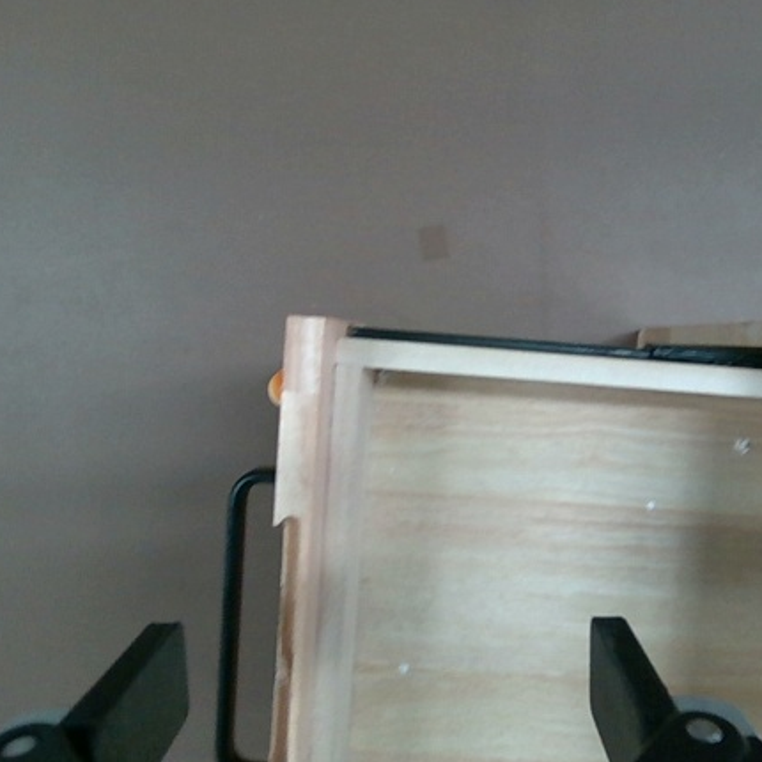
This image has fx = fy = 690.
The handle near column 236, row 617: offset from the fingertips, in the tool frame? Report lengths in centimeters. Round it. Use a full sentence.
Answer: The TCP reaches the handle near column 236, row 617 after a tool-frame translation of 9 centimeters left, 10 centimeters down and 18 centimeters forward.
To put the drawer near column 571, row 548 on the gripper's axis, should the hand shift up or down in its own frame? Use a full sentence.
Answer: For pointing at the drawer near column 571, row 548, the required vertical shift in the gripper frame is down.
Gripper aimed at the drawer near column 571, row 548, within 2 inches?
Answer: No.
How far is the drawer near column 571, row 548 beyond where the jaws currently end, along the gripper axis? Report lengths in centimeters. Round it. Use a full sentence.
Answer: The approach depth from the fingertips to the drawer near column 571, row 548 is about 23 centimeters.
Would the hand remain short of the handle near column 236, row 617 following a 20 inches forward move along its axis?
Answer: No.
